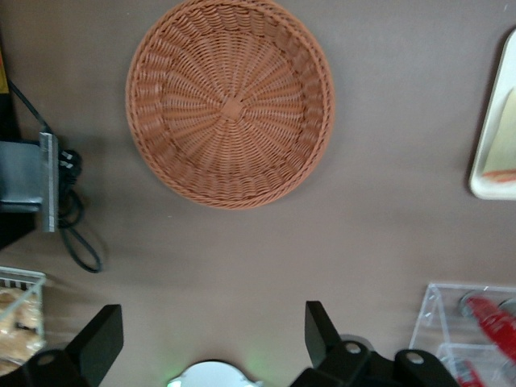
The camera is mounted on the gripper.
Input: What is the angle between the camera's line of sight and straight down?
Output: 19°
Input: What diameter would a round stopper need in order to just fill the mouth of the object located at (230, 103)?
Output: 27.5 centimeters
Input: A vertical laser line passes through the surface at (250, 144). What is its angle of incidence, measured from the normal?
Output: 1°
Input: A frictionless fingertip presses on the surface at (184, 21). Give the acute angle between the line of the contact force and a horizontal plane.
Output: 30°
